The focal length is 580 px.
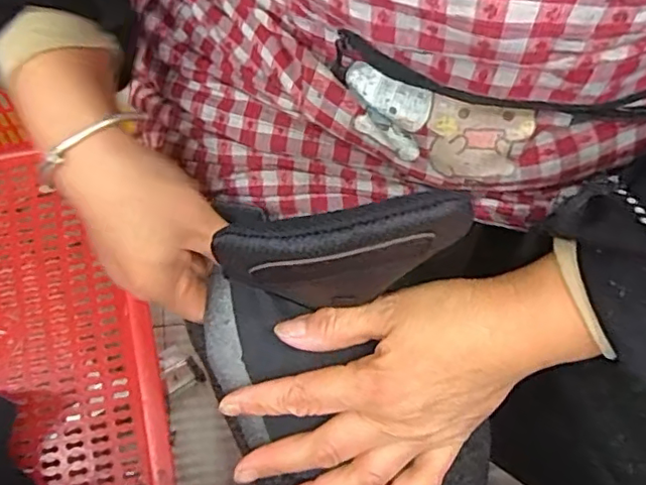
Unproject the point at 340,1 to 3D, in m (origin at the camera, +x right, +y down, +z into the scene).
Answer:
(0.005, -0.088, 0.219)

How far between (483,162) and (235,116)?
0.14 metres

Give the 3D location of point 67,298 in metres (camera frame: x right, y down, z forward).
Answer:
(-0.320, 0.070, 0.687)

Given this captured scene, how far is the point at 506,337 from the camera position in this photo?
0.943ft

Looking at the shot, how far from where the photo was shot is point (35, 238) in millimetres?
705

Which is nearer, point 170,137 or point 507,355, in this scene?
point 507,355

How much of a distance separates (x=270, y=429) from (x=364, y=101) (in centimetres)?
18.8

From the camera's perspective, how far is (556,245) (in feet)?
0.96

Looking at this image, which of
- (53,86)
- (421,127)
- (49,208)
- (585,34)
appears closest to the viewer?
(585,34)

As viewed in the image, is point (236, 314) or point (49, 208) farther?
point (49, 208)

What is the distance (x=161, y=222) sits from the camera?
0.29m

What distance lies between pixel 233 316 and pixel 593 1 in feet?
0.73

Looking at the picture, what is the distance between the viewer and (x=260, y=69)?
0.33 meters

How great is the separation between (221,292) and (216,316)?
0.01 metres

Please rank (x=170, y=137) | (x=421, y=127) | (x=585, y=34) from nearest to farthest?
1. (x=585, y=34)
2. (x=421, y=127)
3. (x=170, y=137)

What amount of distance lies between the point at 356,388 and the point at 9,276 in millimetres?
566

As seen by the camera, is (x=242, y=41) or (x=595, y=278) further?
(x=242, y=41)

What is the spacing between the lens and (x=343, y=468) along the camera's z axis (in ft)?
1.02

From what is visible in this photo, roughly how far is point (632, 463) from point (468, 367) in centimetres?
17.6

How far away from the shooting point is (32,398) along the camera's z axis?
0.64 meters

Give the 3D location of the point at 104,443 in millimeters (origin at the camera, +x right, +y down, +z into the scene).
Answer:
(-256, 234, 639)

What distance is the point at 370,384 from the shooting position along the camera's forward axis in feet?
0.97

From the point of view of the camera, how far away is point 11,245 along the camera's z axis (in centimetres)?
69.9
